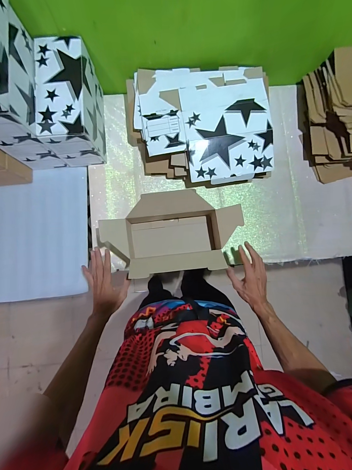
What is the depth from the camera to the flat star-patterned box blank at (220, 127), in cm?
63.5
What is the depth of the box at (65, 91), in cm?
58.4
